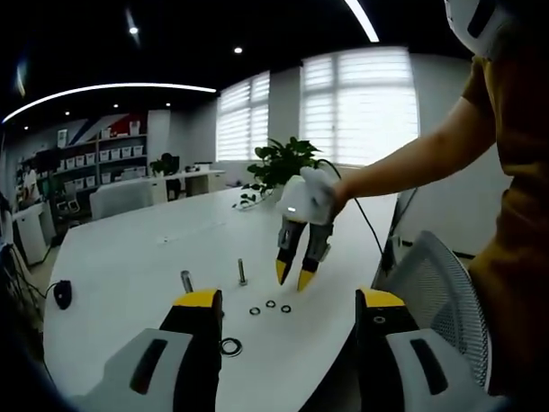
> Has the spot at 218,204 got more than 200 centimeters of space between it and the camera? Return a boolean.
false
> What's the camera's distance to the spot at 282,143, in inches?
Somewhere near 105.6 inches.
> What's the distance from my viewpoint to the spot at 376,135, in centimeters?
It's about 187.5 centimeters away.
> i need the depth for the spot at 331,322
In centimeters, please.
The depth is 26.8 centimeters.
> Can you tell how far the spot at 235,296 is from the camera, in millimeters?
It's about 338 millimeters away.
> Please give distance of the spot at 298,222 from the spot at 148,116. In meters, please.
I get 4.899 meters.
